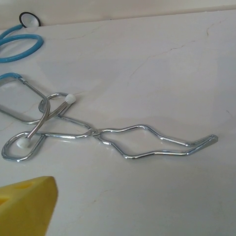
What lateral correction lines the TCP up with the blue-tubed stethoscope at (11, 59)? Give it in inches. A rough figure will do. Left: 10 in.
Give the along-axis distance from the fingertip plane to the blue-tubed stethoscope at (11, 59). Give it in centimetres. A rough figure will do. Roughly 29 cm.
